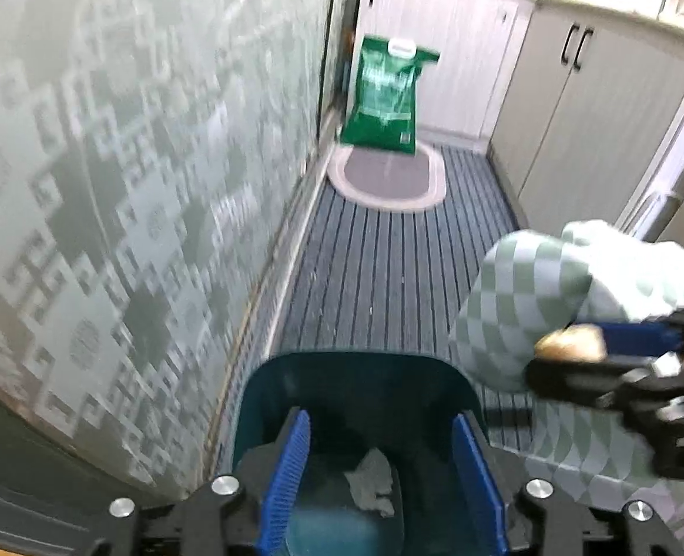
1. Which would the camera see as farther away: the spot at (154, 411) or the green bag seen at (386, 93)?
the green bag seen at (386, 93)
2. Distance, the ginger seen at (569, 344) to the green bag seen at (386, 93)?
approx. 121.2cm
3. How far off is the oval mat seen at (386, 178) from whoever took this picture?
approx. 111.0cm
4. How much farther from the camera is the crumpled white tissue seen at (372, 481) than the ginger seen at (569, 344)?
approx. 35.4cm
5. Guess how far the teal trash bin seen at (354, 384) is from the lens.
approx. 37.3cm
